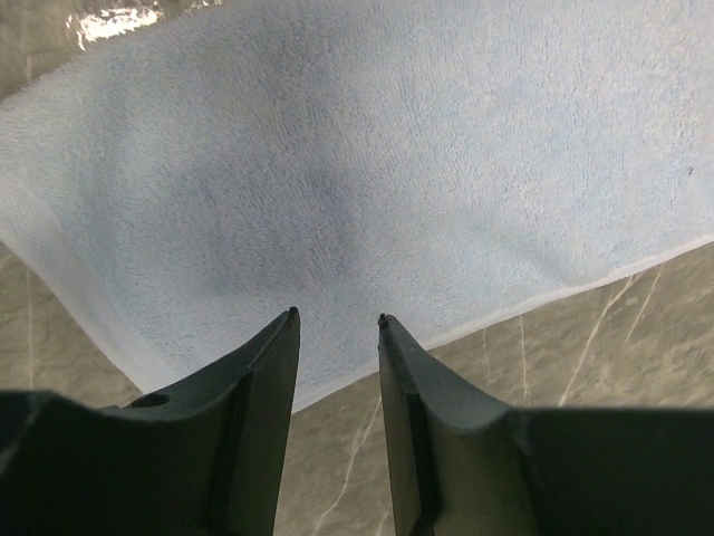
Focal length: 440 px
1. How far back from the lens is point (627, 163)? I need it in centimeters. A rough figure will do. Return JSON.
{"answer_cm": 20}
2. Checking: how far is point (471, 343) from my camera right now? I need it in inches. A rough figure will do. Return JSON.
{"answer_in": 9}
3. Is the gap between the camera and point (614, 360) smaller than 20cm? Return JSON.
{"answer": false}
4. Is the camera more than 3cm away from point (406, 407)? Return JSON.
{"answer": true}
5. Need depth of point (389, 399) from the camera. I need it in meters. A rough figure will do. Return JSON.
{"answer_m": 0.11}
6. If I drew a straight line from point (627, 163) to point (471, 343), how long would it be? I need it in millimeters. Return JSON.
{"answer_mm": 115}
